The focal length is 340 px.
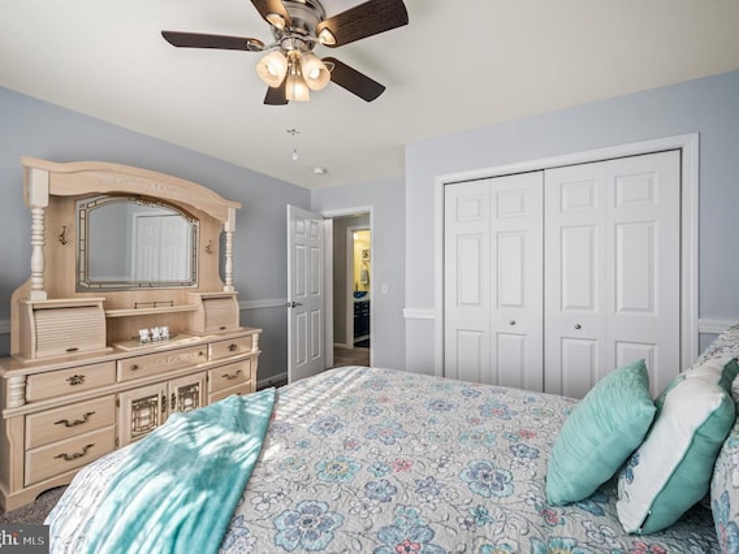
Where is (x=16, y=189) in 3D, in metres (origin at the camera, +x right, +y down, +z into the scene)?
(-2.32, -0.58, 2.28)

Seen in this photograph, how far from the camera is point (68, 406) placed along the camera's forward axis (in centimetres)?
207

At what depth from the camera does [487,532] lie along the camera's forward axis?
81 centimetres

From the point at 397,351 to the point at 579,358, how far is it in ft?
7.15

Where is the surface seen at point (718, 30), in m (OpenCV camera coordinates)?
(1.75, -1.23, 1.65)

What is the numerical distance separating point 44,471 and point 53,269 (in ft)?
4.16

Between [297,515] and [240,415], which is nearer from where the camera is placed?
[297,515]

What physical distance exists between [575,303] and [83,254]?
361 cm

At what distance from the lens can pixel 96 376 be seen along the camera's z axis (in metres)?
2.20

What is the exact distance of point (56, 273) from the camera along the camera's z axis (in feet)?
7.83

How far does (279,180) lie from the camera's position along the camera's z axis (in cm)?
421

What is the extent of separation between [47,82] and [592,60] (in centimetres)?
329

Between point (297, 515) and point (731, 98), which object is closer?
point (297, 515)

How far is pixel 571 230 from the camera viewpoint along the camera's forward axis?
2444mm

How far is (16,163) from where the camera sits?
2277 millimetres

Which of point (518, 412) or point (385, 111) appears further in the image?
point (385, 111)

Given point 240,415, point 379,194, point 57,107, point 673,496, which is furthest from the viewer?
point 379,194

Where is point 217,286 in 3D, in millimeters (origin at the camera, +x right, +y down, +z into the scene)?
(-1491, 95, 3370)

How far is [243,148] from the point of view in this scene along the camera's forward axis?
3234 millimetres

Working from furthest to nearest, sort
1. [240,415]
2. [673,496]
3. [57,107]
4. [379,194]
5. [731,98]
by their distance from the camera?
[379,194], [57,107], [731,98], [240,415], [673,496]

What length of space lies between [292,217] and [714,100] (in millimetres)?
3509

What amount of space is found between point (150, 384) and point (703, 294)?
146 inches

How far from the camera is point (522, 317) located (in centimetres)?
264
